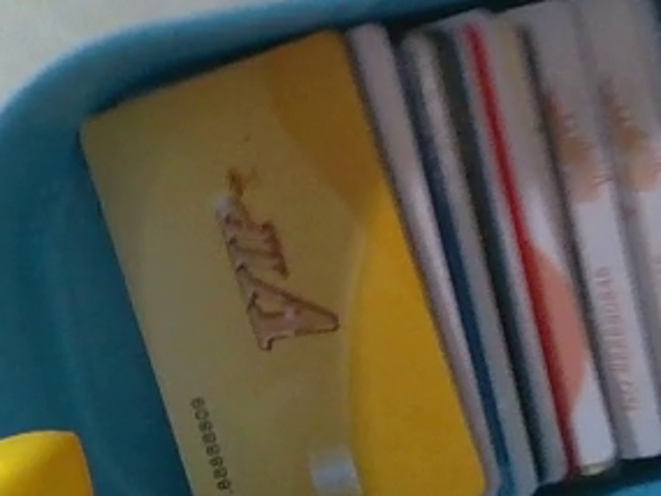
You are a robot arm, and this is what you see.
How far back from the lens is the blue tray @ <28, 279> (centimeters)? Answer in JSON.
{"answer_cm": 16.9}
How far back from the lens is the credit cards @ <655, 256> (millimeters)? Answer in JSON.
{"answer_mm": 166}
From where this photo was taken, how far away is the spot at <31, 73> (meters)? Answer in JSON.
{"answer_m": 0.183}
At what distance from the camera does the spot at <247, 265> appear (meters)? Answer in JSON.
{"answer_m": 0.167}
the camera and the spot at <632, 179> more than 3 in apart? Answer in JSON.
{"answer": true}
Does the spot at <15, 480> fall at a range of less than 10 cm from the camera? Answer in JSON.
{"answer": true}
